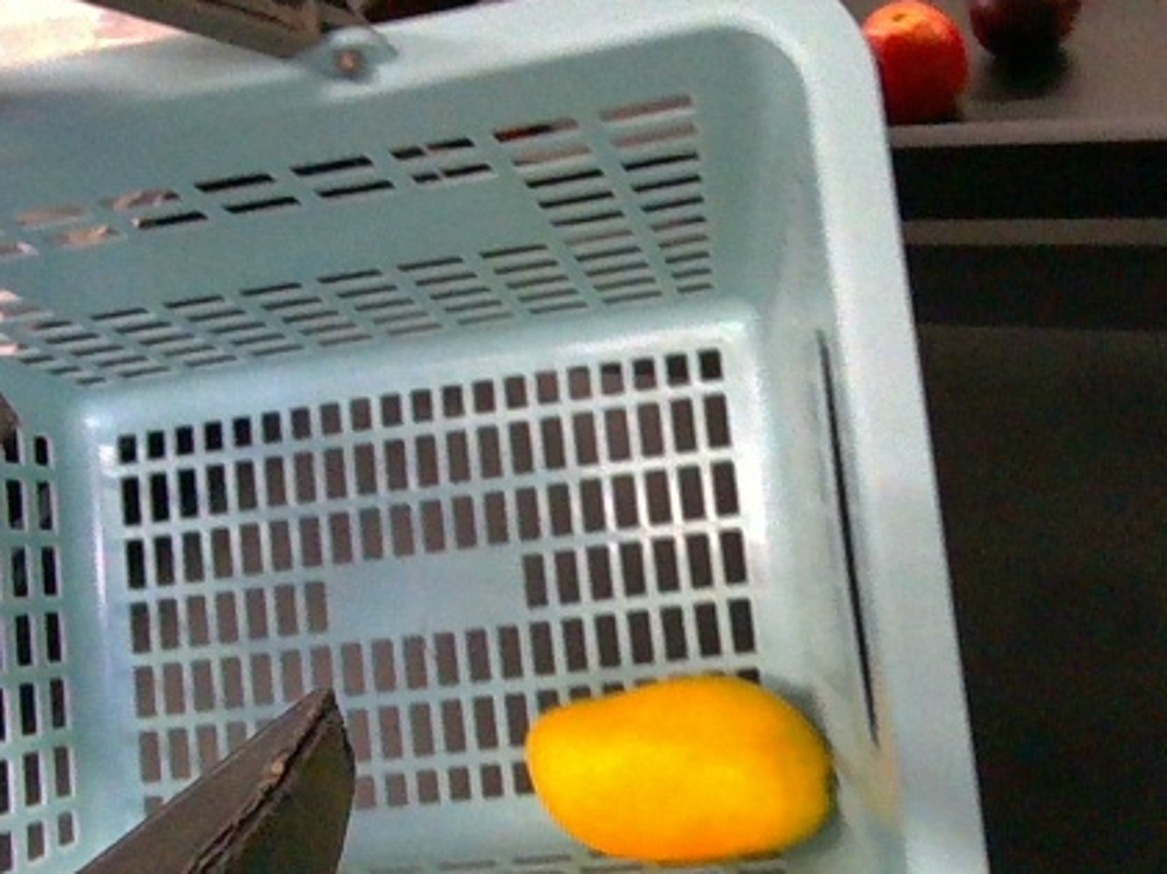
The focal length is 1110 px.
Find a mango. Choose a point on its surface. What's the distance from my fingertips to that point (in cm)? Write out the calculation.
Where the fingertips would meet: at (772, 715), depth: about 10.0 cm
Mango: at (677, 767), depth: about 37.4 cm
Forward = object depth - fingertip depth = 37.4 - 10.0 = 27.4 cm
Right of the fingertips: about -1.1 cm
Down from the fingertips: about 7.9 cm
Straight-line distance = sqrt(forward^2 + right^2 + down^2) = sqrt(27.4^2 + (-1.1)^2 + 7.9^2) = 28.5 cm
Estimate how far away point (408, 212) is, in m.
0.327
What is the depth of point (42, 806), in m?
0.422
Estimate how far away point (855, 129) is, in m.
0.244
